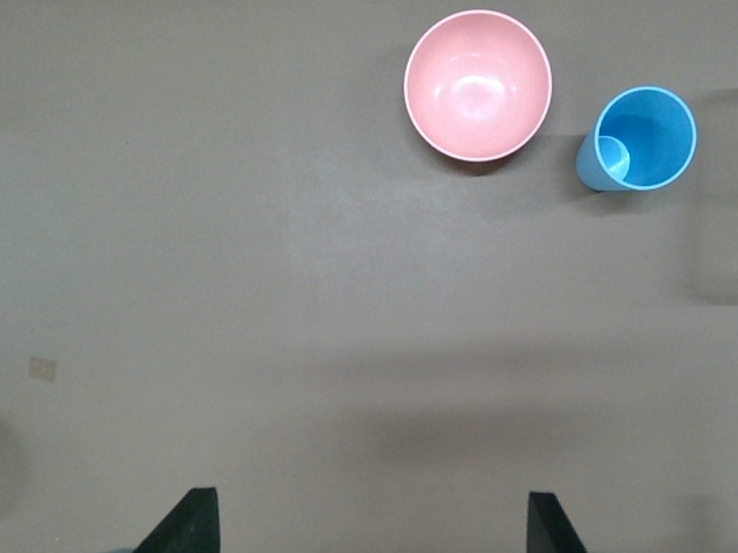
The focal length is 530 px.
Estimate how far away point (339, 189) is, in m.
0.54
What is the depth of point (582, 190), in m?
0.54
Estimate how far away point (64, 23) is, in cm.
53.5
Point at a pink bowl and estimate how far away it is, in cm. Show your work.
Pixel: (477, 84)
Edge pixels: (425, 138), (531, 32)
Size in pixels = sqrt((531 - 425)^2 + (138 - 32)^2) = 150 px
Actual size ≈ 13.4 cm
Distance from the camera = focal length * actual size / size in pixels = 530 * 13.4 / 150 = 47.3 cm
